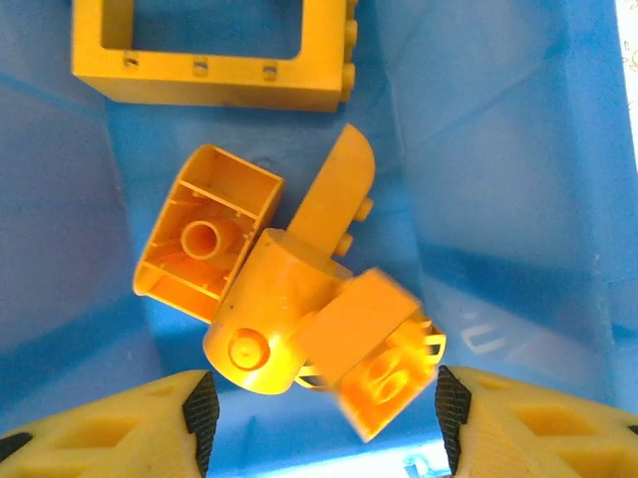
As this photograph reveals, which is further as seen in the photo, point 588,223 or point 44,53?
point 44,53

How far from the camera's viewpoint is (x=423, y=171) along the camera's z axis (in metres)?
0.150

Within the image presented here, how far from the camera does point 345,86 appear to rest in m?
0.148

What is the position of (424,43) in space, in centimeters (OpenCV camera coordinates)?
(3.4, -6.5, 12.9)

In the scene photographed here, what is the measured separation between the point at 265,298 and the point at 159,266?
0.042m

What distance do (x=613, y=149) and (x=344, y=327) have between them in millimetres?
73

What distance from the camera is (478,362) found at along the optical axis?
0.129 metres

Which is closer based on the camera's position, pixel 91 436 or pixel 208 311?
pixel 91 436

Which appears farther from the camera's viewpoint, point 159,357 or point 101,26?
point 159,357

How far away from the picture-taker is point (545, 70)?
0.076 meters

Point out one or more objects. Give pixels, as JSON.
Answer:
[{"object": "blue bin", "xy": [498, 149]}, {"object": "blurred orange-yellow lego", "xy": [384, 363]}]

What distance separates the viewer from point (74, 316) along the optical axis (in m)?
0.131

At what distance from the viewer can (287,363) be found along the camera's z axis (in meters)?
0.118

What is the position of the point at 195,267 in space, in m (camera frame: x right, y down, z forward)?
(-0.045, 0.010, 0.138)

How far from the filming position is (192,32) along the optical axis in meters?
0.167

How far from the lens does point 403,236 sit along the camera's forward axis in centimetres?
17.5

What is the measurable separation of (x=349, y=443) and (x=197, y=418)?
83 millimetres

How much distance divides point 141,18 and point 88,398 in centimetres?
15.3
